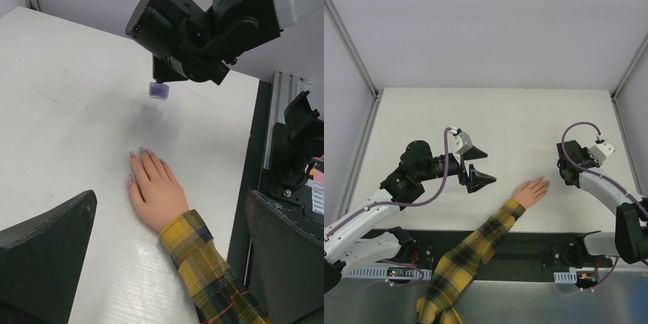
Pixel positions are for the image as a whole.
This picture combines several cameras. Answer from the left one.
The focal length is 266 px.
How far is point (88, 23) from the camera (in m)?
0.765
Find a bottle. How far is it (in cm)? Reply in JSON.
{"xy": [159, 90], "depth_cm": 49.9}
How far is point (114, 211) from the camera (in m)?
0.431
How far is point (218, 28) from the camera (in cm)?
28.8
